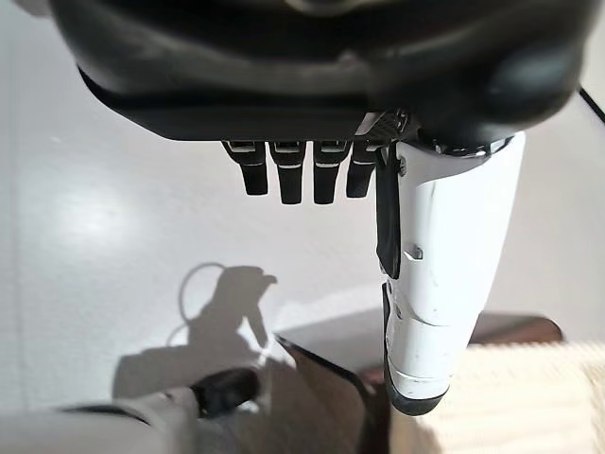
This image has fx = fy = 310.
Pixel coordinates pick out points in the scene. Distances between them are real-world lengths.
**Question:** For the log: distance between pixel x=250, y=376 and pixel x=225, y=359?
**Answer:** About 5.5 centimeters.

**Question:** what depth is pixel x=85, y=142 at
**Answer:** Approximately 63.6 centimeters.

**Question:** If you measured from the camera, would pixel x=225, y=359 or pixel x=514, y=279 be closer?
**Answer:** That's pixel x=225, y=359.

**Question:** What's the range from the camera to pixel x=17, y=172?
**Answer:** The camera is 58.1 centimeters from pixel x=17, y=172.

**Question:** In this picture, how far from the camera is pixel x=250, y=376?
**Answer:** 56.2 centimeters from the camera.

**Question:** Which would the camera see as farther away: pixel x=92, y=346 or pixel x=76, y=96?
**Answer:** Pixel x=76, y=96 is more distant.

